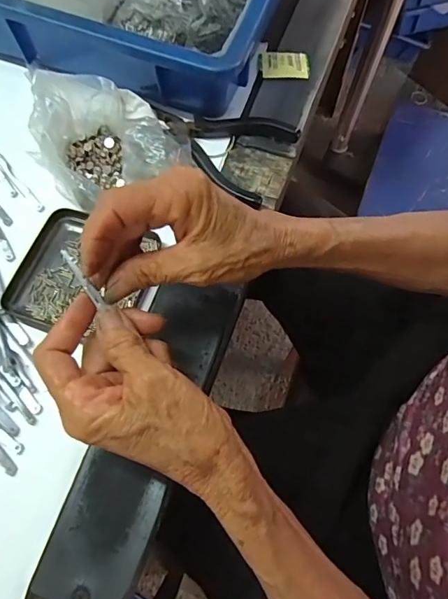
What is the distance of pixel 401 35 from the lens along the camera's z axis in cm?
115.1

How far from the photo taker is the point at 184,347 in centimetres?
30.1

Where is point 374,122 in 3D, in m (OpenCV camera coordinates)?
(0.449, -0.530, 1.338)

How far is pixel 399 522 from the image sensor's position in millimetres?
296

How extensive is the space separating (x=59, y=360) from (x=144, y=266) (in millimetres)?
65

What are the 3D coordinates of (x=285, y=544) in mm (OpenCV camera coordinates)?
(29, 119, 216)

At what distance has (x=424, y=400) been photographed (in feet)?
1.068

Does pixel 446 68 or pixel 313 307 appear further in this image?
pixel 446 68

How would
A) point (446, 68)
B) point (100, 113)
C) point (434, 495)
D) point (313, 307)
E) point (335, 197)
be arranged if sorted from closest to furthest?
point (434, 495) < point (100, 113) < point (313, 307) < point (335, 197) < point (446, 68)

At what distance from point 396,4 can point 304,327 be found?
0.694m

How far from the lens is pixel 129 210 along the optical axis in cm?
21.4

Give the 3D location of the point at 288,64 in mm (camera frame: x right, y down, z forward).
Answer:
(61, -226, 424)

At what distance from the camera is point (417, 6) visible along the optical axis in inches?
41.79

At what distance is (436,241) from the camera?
300 millimetres

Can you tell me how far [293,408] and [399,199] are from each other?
77.1 centimetres

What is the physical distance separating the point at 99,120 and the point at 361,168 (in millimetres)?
991

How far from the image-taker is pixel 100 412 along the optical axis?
203 mm

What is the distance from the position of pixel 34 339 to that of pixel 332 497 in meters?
0.294

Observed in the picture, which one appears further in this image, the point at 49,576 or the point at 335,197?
the point at 335,197

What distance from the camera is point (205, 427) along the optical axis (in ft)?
0.674

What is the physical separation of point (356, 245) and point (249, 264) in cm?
8.1

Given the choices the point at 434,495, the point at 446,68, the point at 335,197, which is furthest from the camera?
the point at 446,68

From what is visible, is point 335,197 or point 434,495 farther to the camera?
point 335,197
